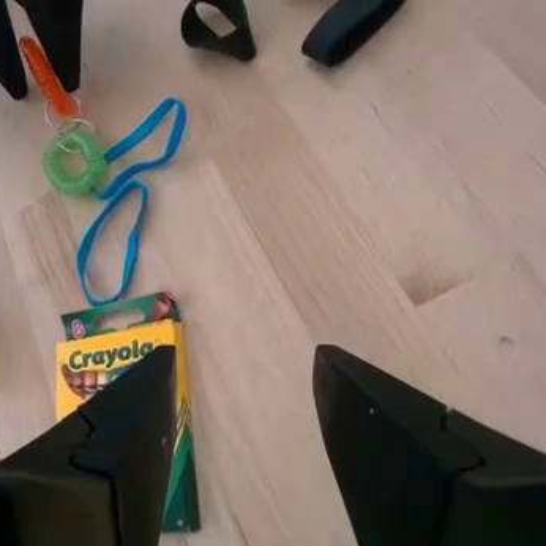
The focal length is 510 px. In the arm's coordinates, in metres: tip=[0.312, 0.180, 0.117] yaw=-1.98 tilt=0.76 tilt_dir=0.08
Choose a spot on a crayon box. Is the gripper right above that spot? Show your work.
Crayon box: at (114, 343)
Spot straight below the gripper: (349, 404)
Gap right in the picture: about -0.114 m
Gap up in the picture: about 0.032 m
Picture right, in the arm's axes = (cos(yaw), sin(yaw)) = (cos(-1.98), sin(-1.98)) = (-0.398, -0.917)
Picture up, in the arm's axes = (-sin(yaw), cos(yaw)) = (0.917, -0.398)
Move = gap right * picture right + gap up * picture up = -0.114 * (-0.398, -0.917) + 0.032 * (0.917, -0.398) = (0.075, 0.092) m
Target = tip + move = (0.312, 0.180) + (0.075, 0.092) = (0.387, 0.272) m
Distance to move = sqrt(0.075^2 + 0.092^2) = 0.119 m
Lined up (within 0.02 m)? 0.119 >= 0.02, so no
